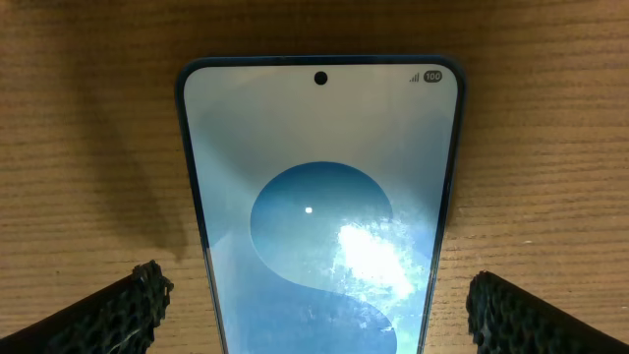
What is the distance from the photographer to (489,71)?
90mm

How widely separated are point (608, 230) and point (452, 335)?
0.225ft

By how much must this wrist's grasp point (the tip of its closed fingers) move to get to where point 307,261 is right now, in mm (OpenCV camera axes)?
(-2, -6, 9)

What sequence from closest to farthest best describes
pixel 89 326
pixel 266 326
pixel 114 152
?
pixel 89 326 < pixel 114 152 < pixel 266 326

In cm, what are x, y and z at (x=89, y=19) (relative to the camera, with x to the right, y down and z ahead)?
(-5.9, -4.1, 8.1)

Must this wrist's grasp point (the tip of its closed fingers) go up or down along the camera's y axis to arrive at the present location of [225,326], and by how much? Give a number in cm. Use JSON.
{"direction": "down", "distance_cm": 2.2}

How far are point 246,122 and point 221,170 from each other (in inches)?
0.64

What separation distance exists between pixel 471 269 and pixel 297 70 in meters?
0.094

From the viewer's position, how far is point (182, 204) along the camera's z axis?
0.103 meters

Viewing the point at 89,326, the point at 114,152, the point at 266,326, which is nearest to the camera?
the point at 89,326

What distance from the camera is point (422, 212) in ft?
0.326

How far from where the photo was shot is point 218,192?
95 mm

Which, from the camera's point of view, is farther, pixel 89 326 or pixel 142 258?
pixel 142 258

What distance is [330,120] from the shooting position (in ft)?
0.288

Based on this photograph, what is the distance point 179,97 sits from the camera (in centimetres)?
8.6

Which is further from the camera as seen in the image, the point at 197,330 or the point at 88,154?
the point at 197,330

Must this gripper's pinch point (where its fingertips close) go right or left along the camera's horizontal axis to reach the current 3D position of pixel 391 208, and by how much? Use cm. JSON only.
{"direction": "right", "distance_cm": 2.4}

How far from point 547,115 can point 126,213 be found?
13.5 cm

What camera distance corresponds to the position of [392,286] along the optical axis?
4.33 inches

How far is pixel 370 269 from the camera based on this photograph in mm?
107

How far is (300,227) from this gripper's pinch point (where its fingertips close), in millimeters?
19

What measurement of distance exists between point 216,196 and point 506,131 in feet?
0.295

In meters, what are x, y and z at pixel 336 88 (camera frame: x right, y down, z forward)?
(0.005, -0.024, 0.085)

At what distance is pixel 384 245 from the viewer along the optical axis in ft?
0.339

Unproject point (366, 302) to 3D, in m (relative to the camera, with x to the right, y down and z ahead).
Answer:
(0.017, 0.044, 0.112)

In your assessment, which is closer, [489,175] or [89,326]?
[89,326]

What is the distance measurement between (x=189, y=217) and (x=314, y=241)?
42 millimetres
